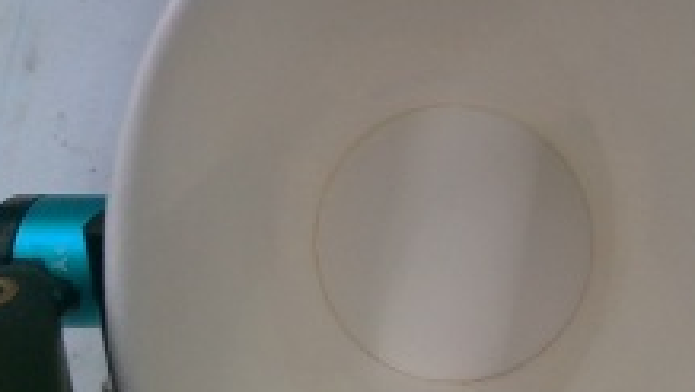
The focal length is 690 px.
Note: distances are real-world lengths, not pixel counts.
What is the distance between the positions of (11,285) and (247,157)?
33 millimetres

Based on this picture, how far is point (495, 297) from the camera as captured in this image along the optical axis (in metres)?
0.12

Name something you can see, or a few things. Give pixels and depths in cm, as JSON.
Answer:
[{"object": "cup", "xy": [489, 180], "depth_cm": 12.2}]

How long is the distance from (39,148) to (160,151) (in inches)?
3.45

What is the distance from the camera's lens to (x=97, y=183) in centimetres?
15.4

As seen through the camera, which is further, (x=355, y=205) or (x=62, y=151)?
(x=62, y=151)

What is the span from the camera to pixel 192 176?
8.7 cm

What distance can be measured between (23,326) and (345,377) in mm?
52

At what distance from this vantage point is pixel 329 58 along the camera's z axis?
9.7 centimetres

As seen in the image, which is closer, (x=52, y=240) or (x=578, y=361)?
(x=52, y=240)

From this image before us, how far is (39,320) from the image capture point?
0.07 m

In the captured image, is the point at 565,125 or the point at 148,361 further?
the point at 565,125

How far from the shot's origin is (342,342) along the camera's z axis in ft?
0.38

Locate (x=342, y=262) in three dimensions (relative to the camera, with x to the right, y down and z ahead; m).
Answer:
(-0.001, 0.012, 0.122)

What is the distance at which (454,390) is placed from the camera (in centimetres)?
11.4

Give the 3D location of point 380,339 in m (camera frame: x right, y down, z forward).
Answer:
(0.006, 0.024, 0.120)

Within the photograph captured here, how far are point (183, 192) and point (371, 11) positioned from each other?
3.5cm

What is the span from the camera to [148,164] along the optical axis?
0.265ft
